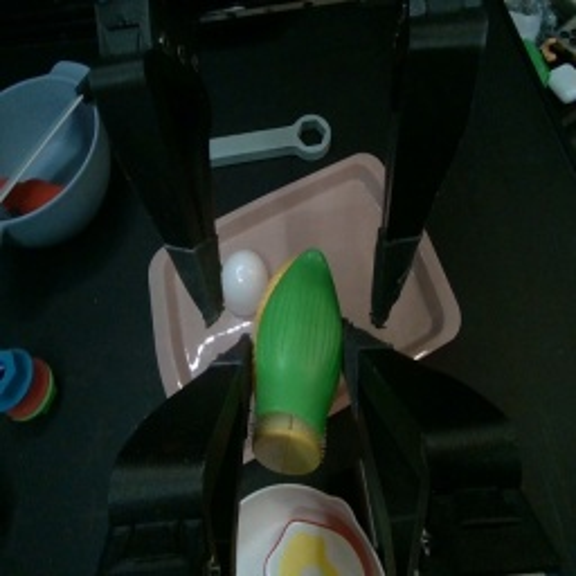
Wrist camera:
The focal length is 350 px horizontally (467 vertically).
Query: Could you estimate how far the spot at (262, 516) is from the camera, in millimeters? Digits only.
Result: 209
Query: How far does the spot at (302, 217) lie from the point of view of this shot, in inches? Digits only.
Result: 12
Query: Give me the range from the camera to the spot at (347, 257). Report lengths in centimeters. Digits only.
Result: 28
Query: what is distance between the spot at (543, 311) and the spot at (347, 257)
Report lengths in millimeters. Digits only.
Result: 146
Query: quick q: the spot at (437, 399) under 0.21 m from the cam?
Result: Yes.
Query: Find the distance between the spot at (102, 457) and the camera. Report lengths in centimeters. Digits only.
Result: 23
